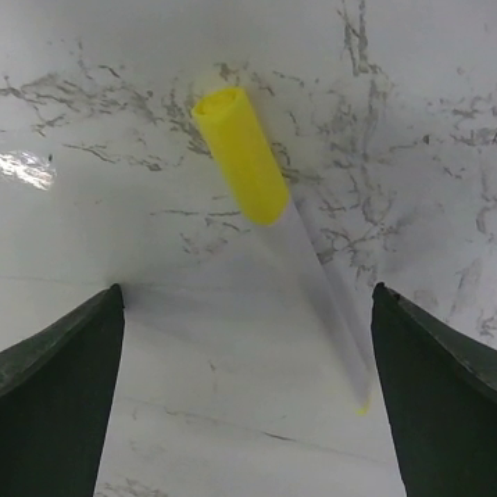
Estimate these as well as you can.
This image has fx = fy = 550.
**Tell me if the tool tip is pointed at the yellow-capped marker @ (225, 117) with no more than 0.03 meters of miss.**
No

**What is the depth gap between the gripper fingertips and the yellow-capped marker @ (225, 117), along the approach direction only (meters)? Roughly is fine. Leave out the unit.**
0.01

